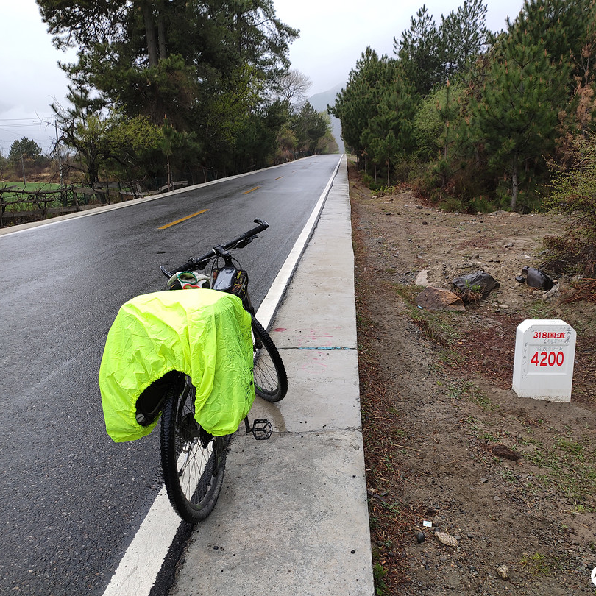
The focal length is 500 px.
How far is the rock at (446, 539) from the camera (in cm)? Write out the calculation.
Opposite edges: (434, 533), (458, 545)
Physical size ≈ 13.2 cm
Apparent size = √((458 − 434)² + (545 − 533)²) = 27 px
Depth = focal length × physical size / apparent size = 500 × 13.2 / 27 = 244.4 cm
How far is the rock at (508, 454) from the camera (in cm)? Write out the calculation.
Opposite edges: (491, 448), (521, 457)
Physical size ≈ 20.6 cm
Apparent size = √((521 − 491)² + (457 − 448)²) = 31 px
Depth = focal length × physical size / apparent size = 500 × 20.6 / 31 = 332.3 cm
